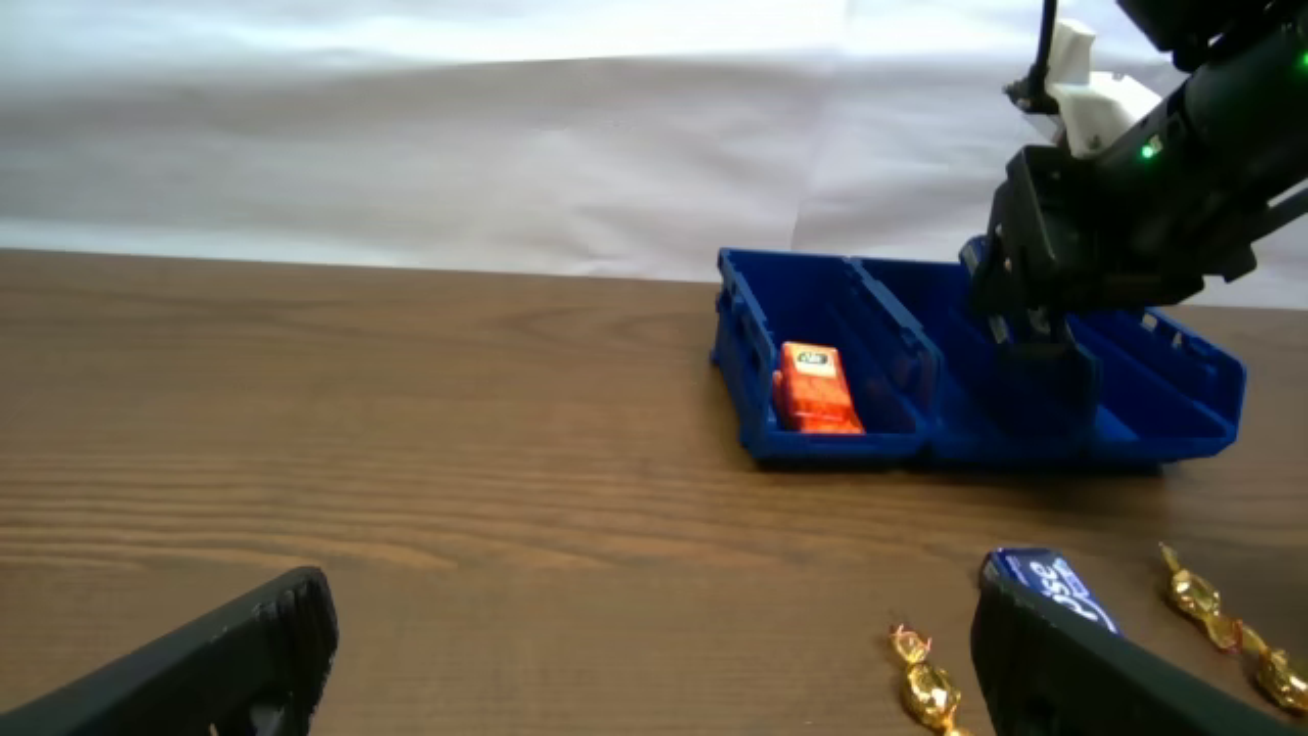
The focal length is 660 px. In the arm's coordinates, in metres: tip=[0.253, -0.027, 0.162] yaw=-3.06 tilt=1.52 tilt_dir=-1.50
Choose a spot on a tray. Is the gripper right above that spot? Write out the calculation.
Tray: pixel (820, 442)
Going straight down, the gripper lands: below the picture
Error right in the picture ≈ 0.103 m
Error up in the picture ≈ 0.247 m
Picture right, in the arm's axes = (cos(yaw), sin(yaw)) = (cos(-3.06), sin(-3.06)) = (-0.997, -0.082)
Picture up, in the arm's axes = (-sin(yaw), cos(yaw)) = (0.082, -0.997)
Move = error right × picture right + error up × picture up = 0.103 × (-0.997, -0.082) + 0.247 × (0.082, -0.997) = (-0.082, -0.255) m
Target = tip + move = (0.253, -0.027) + (-0.082, -0.255) = (0.171, -0.282) m
Length of the move = √((-0.082)² + (-0.255)²) = 0.268 m
Lined up (within 0.02 m)? 0.268 ≥ 0.02, so no
